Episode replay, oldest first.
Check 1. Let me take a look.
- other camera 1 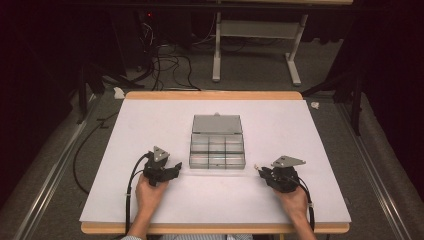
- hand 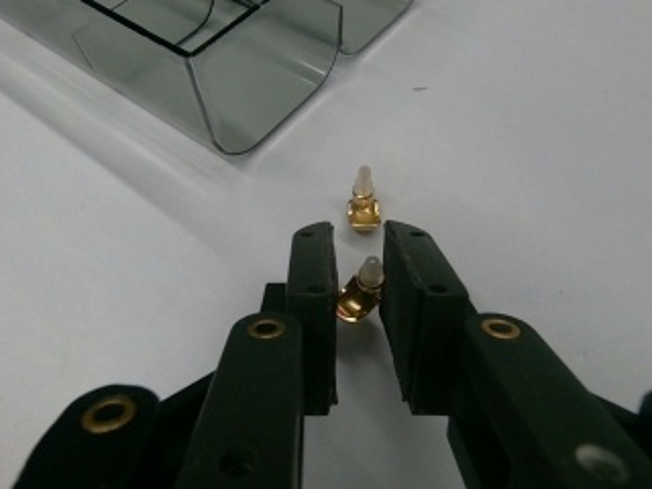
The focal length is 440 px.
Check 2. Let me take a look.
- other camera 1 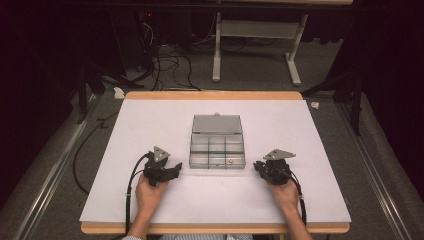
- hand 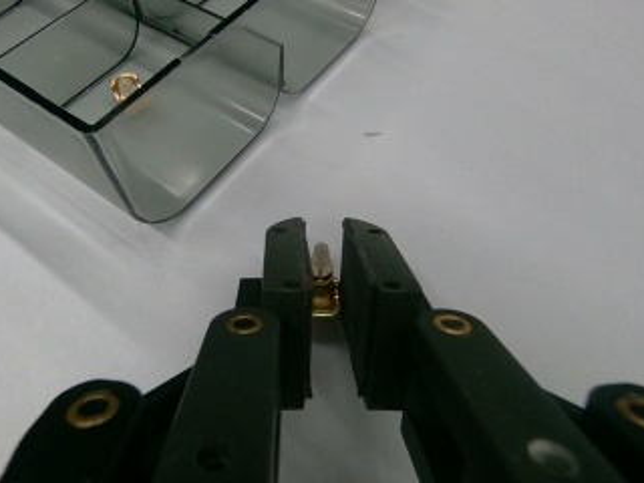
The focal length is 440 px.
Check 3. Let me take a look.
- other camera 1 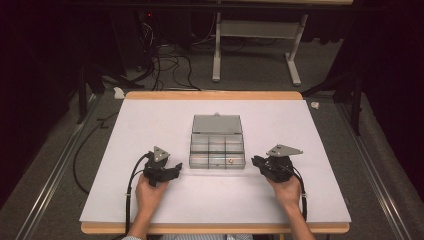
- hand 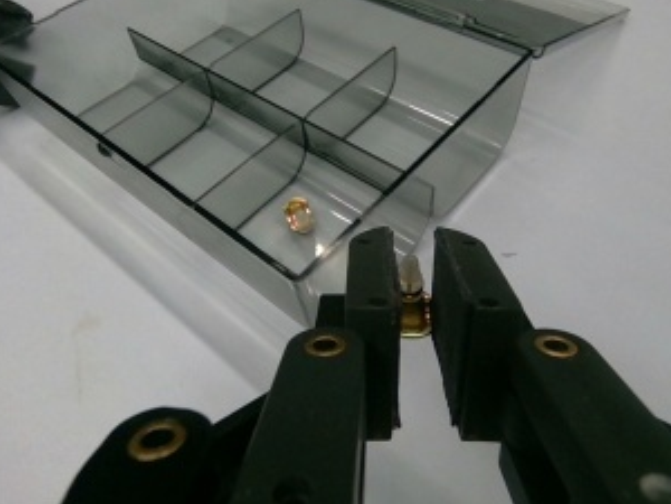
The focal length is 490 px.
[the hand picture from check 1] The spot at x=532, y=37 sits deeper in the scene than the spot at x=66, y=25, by 3.8 centimeters.
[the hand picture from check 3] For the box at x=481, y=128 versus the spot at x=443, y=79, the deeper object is the spot at x=443, y=79.
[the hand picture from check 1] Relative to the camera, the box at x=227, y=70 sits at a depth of 11.4 centimeters.
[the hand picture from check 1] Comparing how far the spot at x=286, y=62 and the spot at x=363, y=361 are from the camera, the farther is the spot at x=286, y=62.
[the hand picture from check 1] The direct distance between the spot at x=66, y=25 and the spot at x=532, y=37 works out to 16.6 centimeters.
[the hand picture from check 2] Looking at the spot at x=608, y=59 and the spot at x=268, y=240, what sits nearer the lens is the spot at x=268, y=240.
